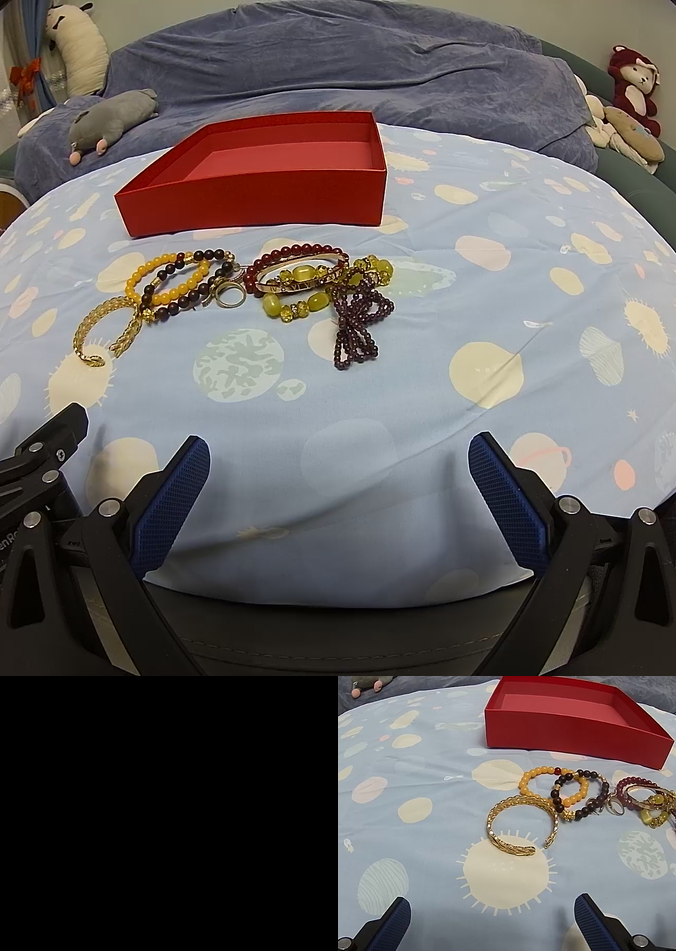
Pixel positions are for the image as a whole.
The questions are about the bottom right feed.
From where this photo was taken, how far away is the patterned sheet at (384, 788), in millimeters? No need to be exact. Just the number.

215

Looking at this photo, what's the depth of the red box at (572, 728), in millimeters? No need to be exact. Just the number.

227

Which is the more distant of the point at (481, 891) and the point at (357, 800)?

point at (357, 800)

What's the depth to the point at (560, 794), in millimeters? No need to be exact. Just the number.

204

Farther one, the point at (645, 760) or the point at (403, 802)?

point at (645, 760)

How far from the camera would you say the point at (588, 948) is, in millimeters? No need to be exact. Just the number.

111

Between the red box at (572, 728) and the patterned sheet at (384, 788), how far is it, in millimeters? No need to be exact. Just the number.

220

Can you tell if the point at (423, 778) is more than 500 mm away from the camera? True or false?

False.

